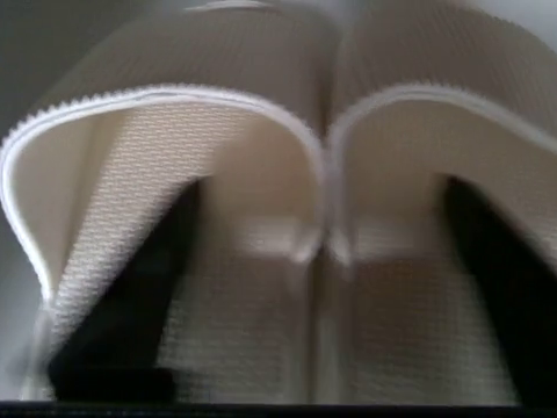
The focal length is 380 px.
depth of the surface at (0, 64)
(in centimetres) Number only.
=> 24.0
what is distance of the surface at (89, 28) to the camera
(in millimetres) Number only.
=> 230
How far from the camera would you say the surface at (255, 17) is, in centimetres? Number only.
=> 20.1
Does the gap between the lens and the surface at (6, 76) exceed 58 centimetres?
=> nope
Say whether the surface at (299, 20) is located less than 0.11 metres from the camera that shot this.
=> nope
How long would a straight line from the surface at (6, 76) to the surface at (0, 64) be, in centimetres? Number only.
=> 0.8
